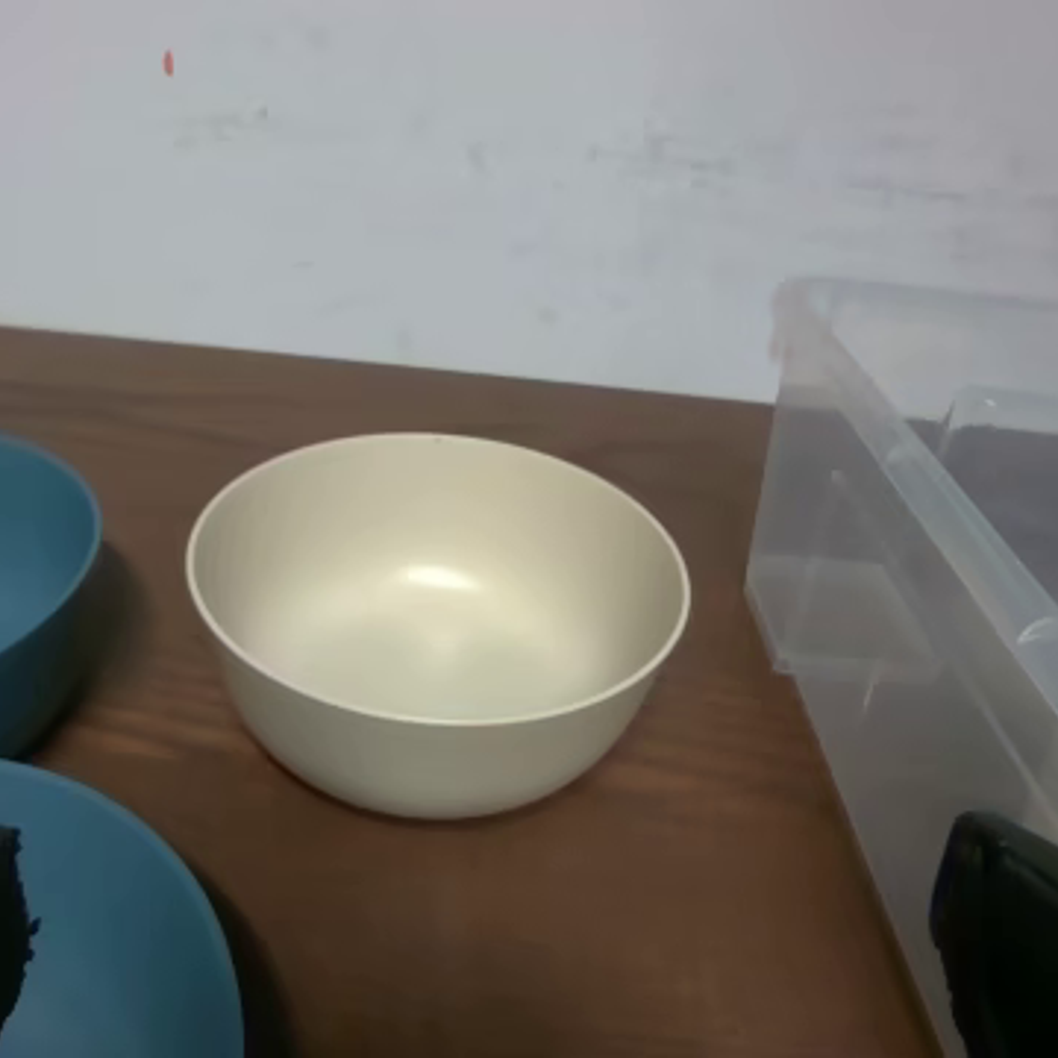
How broad is the cream bowl near x=439, y=586?
a. 27 centimeters b. 48 centimeters c. 16 centimeters d. 9 centimeters
c. 16 centimeters
